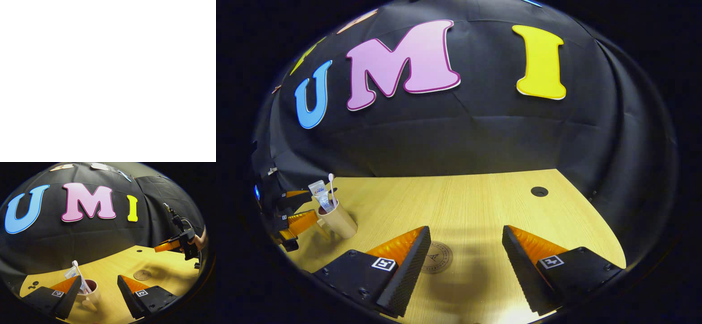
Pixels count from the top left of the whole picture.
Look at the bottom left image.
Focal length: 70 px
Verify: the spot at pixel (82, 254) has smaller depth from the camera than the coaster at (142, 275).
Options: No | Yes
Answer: No
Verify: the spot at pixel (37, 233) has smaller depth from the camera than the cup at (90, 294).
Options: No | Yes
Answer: No
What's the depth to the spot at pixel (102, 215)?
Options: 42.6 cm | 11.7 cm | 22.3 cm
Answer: 42.6 cm
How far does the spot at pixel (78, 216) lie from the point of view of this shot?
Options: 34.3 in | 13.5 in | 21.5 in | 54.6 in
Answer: 13.5 in
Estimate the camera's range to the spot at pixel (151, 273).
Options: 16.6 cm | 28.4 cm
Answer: 28.4 cm
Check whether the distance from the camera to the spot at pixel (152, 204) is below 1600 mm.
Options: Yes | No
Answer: Yes
